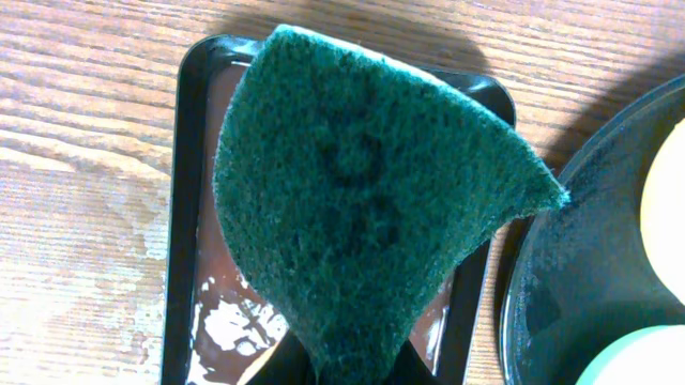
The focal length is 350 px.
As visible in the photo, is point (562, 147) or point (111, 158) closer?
point (111, 158)

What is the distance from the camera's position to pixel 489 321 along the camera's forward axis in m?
0.261

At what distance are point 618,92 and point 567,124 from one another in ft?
0.140

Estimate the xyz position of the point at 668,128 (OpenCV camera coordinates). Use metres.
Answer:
(0.226, -0.045, 0.241)

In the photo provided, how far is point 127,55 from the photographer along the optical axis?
0.216m

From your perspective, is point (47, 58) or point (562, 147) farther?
point (562, 147)

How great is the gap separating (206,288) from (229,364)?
5.9cm

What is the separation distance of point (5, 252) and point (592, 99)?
0.412 m

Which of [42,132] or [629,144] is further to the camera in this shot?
[629,144]

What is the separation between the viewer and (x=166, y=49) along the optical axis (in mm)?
217

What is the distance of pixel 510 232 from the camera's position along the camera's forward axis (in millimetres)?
252

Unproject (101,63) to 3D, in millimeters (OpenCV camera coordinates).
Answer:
(-153, -81, 215)

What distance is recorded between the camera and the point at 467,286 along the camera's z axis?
230 millimetres

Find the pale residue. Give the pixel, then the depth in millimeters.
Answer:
(241,327), 242 millimeters

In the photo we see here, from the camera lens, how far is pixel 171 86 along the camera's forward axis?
0.723 feet

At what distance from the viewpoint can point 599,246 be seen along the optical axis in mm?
255

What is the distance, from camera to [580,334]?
0.866 ft

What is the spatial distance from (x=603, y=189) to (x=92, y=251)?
1.175 feet
